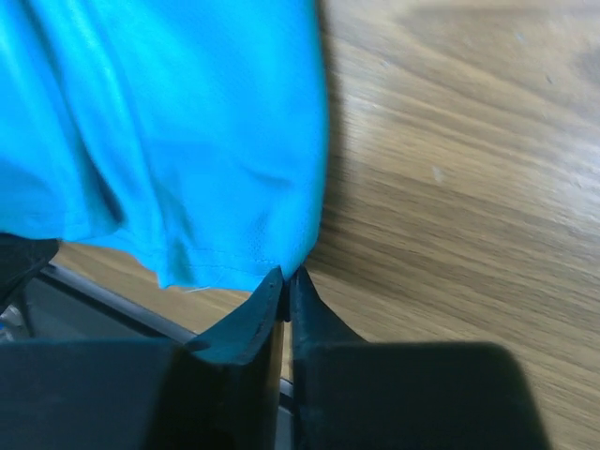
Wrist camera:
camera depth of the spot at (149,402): 3.1cm
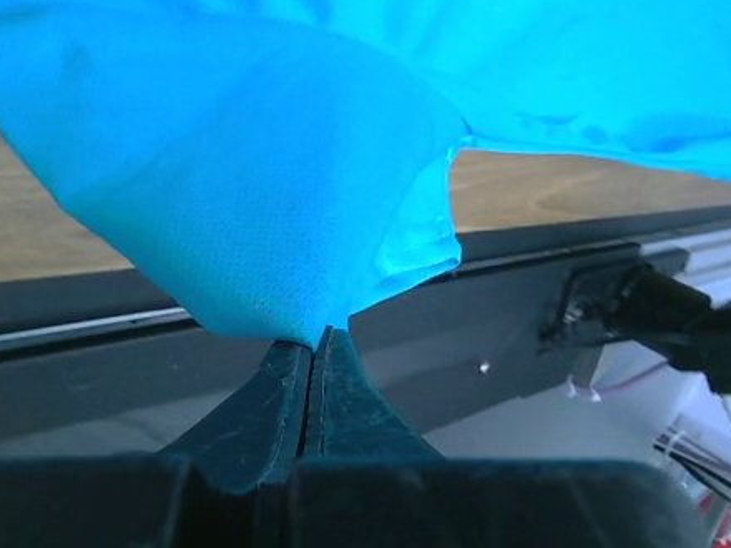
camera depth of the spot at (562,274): 49.9cm
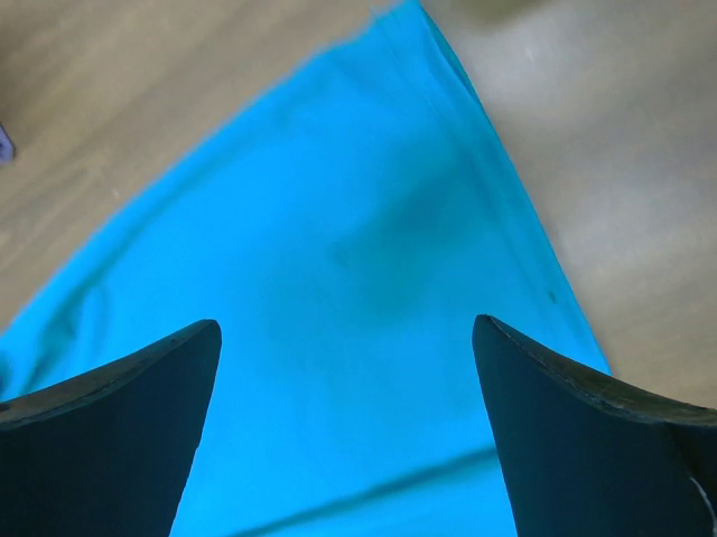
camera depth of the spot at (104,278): 25.5cm
